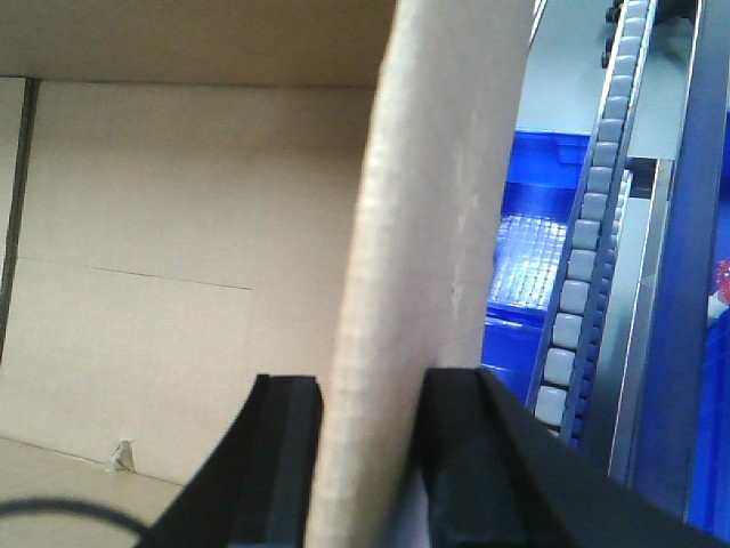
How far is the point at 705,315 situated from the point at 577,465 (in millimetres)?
400

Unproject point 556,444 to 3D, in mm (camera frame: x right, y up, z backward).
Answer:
(28, -28, -83)

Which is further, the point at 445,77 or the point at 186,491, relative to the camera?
the point at 445,77

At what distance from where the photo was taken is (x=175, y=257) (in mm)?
364

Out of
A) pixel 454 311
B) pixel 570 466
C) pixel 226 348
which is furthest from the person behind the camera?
pixel 226 348

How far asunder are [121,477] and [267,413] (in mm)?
304

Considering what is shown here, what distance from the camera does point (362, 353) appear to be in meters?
0.078

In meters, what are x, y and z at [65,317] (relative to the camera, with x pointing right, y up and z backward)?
(-0.203, -0.043, -0.388)

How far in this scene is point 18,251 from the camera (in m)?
0.411

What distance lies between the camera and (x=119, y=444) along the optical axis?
36.1cm

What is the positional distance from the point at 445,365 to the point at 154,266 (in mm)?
284

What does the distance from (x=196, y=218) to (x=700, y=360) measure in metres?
0.363

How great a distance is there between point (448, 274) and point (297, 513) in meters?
0.067

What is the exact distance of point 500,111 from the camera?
17.4cm

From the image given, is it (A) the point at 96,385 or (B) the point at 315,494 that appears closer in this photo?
(B) the point at 315,494

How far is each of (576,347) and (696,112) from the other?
0.289 metres

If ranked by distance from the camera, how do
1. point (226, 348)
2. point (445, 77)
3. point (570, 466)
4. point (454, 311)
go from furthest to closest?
point (226, 348)
point (454, 311)
point (445, 77)
point (570, 466)

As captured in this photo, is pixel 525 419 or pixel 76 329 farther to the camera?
pixel 76 329

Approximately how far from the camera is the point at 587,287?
1.755 ft

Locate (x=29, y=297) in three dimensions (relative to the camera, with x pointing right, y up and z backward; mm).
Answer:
(-236, -30, -402)

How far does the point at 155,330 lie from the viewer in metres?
0.362

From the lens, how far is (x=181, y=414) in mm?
349

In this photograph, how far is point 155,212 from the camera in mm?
371
